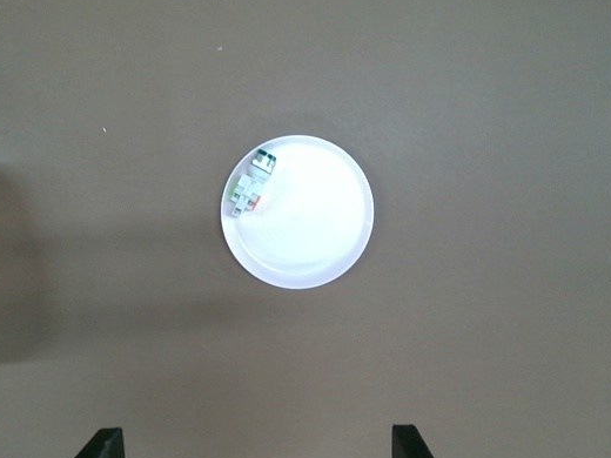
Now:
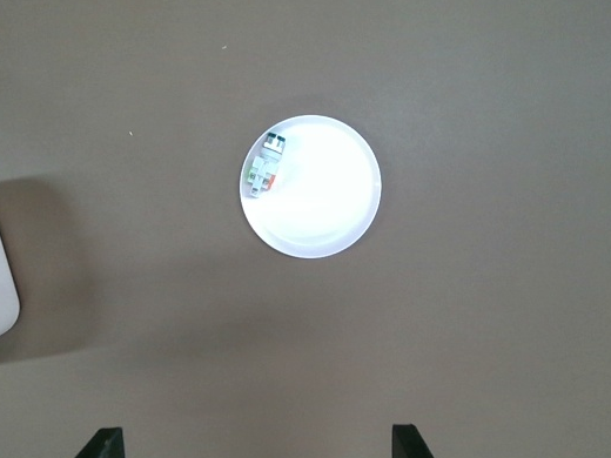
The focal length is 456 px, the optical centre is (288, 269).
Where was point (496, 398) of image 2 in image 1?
[464, 446]
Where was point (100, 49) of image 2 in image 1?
[78, 31]
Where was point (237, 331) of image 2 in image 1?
[203, 357]
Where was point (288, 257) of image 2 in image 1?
[269, 286]
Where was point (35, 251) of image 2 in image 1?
out of view
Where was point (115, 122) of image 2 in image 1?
[88, 115]
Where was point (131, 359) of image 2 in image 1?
[81, 377]
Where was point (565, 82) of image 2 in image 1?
[571, 134]
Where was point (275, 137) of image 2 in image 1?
[265, 156]
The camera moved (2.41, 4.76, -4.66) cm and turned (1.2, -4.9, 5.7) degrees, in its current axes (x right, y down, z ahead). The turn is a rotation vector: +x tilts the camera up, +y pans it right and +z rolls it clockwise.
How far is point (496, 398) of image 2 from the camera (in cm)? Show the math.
Match in image 1: (464, 446)
Lens distortion: small
Without the rotation = (464, 446) rotated by (-1.2, 4.9, -5.7) degrees = (530, 443)
Shift in y = 443 − 398 = 45 px
Pixels from centre = 443 − 269 = 174 px
Depth = (focal length × move down − pixels from centre × move ahead) / shift = (456 × 4.76 − 174 × (-4.66)) / 45 = (2170.56 − (-810.84)) / 45 = 2981.4 / 45 = 66.3 cm
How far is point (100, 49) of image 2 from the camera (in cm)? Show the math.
Match in image 1: (78, 31)
Lens distortion: small
Without the rotation = (78, 31) rotated by (-1.2, 4.9, -5.7) degrees = (105, 70)
Shift in y = 70 − 49 = 21 px
Pixels from centre = 70 − 269 = -199 px
Depth = (focal length × move down − pixels from centre × move ahead) / shift = (456 × 4.76 − (-199) × (-4.66)) / 21 = (2170.56 − 927.34) / 21 = 1243.22 / 21 = 59.2 cm
